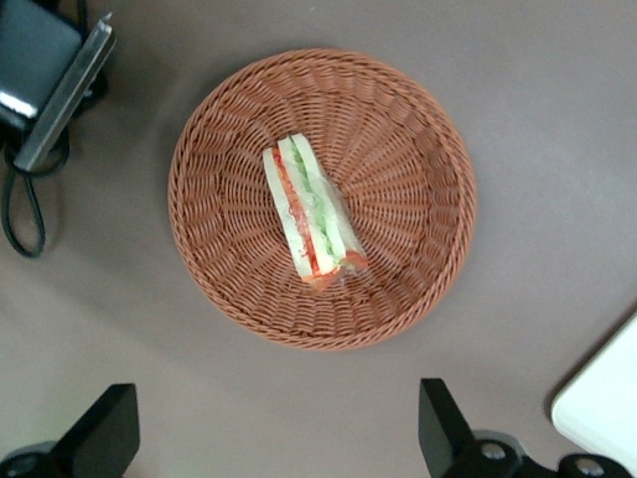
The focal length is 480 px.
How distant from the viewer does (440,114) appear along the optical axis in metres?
0.422

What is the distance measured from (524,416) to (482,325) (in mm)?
132

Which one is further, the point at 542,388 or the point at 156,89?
the point at 542,388

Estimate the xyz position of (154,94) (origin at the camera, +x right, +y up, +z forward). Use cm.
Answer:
(-17.0, 15.0, 50.5)

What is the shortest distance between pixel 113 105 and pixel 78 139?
5.6cm

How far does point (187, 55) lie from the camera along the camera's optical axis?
0.489 m

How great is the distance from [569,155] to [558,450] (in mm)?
356

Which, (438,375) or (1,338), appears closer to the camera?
(438,375)

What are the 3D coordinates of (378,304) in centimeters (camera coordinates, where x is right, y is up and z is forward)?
(6.4, -6.9, 50.9)

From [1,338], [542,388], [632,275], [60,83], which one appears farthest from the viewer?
[1,338]

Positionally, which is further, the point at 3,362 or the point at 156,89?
the point at 3,362

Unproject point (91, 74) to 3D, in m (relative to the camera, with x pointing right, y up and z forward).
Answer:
(-0.207, 0.150, 0.444)

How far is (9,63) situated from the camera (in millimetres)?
454

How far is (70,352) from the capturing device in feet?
1.992

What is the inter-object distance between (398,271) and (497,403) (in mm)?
208

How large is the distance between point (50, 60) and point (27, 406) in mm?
438

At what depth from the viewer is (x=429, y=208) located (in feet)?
1.621

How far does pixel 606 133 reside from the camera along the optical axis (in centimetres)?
46.1

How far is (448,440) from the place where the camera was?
121mm

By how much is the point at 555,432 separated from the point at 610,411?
0.219 ft

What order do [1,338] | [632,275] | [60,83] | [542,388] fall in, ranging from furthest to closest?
[1,338]
[542,388]
[632,275]
[60,83]

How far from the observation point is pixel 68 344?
0.604m

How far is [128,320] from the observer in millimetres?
585
